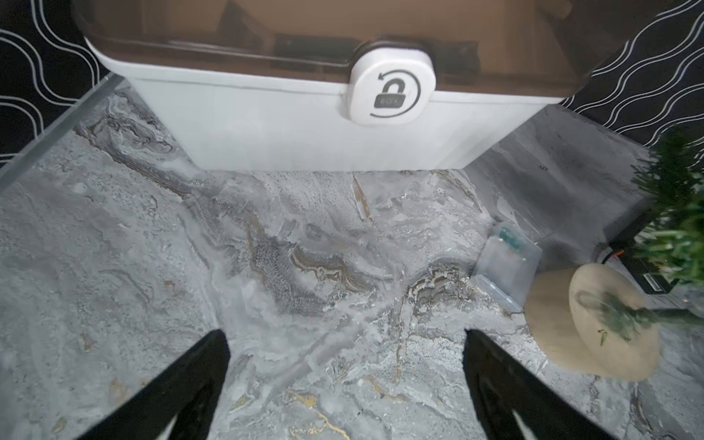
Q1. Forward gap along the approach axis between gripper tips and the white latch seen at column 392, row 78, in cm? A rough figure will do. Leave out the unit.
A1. 9

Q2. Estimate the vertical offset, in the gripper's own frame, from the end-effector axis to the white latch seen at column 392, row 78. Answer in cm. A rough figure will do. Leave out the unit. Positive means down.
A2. -9

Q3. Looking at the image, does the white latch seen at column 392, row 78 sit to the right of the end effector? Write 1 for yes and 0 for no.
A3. 1

